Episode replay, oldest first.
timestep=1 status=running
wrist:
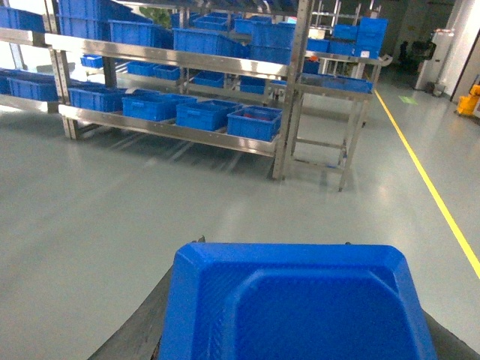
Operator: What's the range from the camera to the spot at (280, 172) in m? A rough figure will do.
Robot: approx. 2.5 metres
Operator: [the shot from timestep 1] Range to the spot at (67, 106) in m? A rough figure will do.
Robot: approx. 2.5 metres
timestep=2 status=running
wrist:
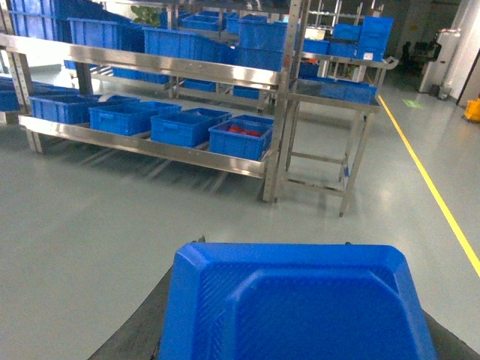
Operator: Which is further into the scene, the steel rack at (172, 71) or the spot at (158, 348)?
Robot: the steel rack at (172, 71)
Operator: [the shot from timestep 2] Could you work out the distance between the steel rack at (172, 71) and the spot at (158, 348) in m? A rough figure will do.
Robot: approx. 1.9 metres
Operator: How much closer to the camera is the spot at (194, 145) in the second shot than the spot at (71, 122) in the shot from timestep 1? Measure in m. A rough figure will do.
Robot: 0.6 metres
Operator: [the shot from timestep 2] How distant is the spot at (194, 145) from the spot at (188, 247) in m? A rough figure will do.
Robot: approx. 2.0 metres
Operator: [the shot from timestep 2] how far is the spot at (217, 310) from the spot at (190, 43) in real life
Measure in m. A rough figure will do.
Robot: approx. 1.9 metres
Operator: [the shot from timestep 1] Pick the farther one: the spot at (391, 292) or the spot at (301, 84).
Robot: the spot at (301, 84)
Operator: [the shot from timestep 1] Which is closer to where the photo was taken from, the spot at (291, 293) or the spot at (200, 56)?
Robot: the spot at (291, 293)
